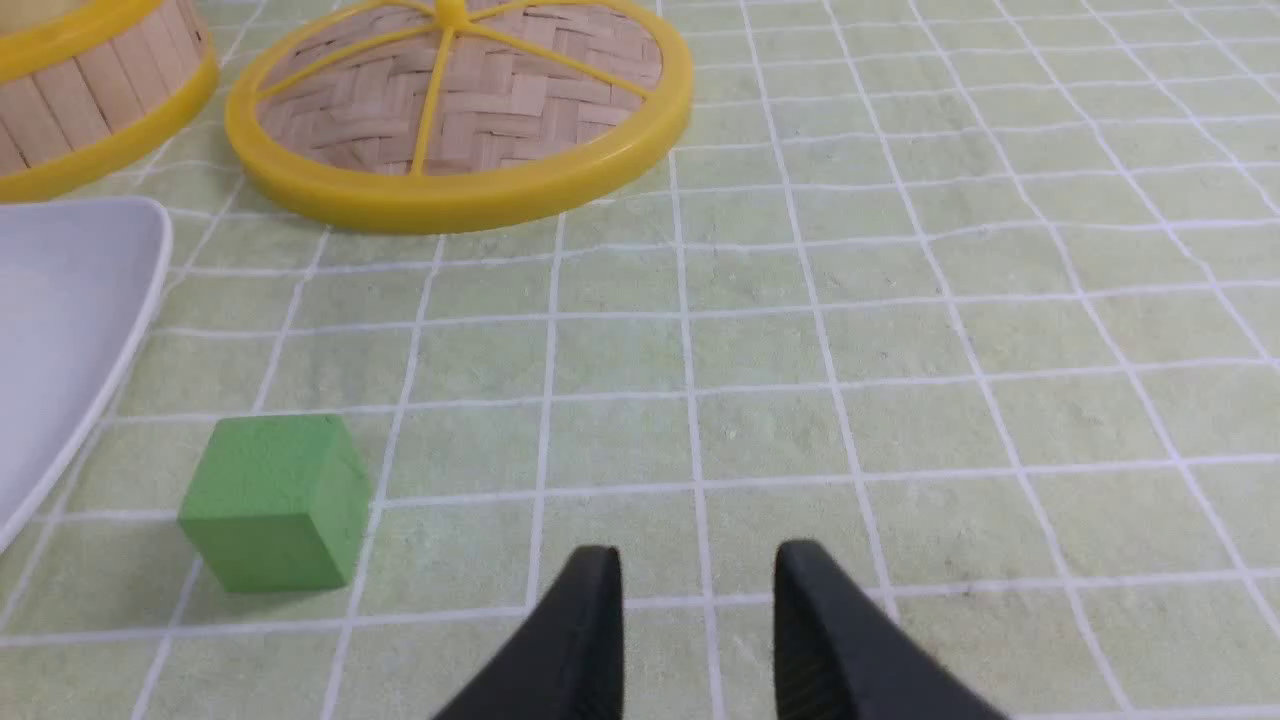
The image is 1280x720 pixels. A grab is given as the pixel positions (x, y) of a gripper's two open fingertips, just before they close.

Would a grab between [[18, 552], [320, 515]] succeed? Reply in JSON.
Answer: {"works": false, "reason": "finger_hits_object"}

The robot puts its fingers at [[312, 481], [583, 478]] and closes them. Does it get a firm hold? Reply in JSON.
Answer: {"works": false, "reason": "finger_hits_object"}

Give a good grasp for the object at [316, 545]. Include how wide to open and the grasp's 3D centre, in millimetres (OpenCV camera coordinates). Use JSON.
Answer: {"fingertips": [[140, 545], [441, 513]], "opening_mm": 82, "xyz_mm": [-102, 42, 253]}

